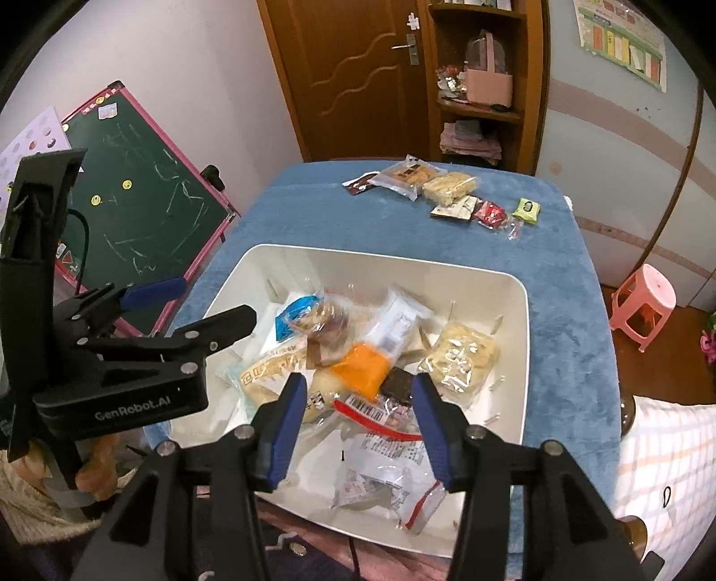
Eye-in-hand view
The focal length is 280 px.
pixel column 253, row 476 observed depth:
2.4 inches
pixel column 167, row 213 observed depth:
23.5 inches
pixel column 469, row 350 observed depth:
9.9 inches
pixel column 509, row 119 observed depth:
26.0 inches
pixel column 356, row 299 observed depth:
13.1 inches
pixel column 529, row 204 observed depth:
15.3 inches
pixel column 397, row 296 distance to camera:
11.6 inches
